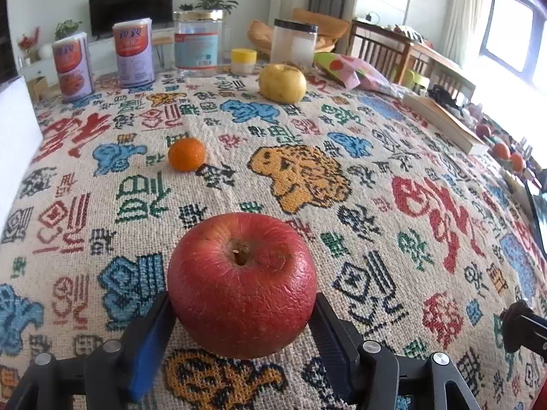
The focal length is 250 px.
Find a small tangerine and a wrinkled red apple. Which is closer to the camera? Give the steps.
Small tangerine: at (186, 153), depth: about 19.3 cm
Wrinkled red apple: at (242, 283), depth: about 8.5 cm
Depths: 8.5 < 19.3
Closer to the camera: wrinkled red apple
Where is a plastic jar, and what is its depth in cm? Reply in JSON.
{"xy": [293, 42], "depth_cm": 35.7}
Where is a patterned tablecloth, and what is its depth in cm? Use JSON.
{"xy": [326, 188], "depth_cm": 20.5}
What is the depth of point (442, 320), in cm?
13.0
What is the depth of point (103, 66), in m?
1.881
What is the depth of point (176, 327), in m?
0.126
